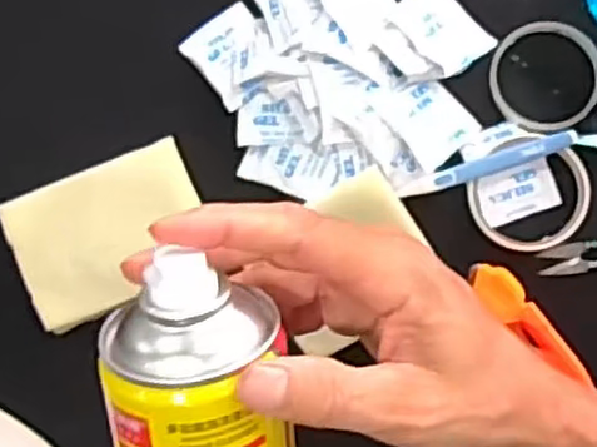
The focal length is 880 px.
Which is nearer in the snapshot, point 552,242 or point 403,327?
point 403,327

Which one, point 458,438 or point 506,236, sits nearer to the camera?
point 458,438

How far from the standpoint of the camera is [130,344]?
30.7cm

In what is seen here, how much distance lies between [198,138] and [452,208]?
19.9 cm

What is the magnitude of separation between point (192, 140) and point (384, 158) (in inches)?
5.79

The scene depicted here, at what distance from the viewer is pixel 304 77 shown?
25.58 inches

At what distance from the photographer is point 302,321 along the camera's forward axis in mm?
382

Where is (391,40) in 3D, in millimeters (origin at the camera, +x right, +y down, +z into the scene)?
(70, -138, 654)

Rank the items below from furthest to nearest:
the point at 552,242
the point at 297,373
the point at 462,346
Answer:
the point at 552,242 > the point at 462,346 > the point at 297,373

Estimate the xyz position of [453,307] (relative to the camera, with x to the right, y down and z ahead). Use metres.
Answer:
(0.057, 0.031, 0.318)

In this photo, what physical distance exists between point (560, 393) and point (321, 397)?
0.375ft

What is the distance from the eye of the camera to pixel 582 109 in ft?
2.128

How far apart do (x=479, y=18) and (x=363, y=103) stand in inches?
4.69

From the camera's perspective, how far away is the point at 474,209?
64.7 cm

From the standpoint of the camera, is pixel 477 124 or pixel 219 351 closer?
pixel 219 351

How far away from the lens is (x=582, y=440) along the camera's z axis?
340 mm

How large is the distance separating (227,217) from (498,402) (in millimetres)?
123

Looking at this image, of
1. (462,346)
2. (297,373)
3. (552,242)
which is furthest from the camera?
(552,242)

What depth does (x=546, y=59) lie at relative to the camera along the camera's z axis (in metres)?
0.664

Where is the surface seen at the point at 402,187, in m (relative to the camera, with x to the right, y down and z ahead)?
(0.076, -0.027, 0.637)

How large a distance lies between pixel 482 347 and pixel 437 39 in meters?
0.383

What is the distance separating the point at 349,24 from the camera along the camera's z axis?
653mm

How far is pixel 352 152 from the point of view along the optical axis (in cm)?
65.7
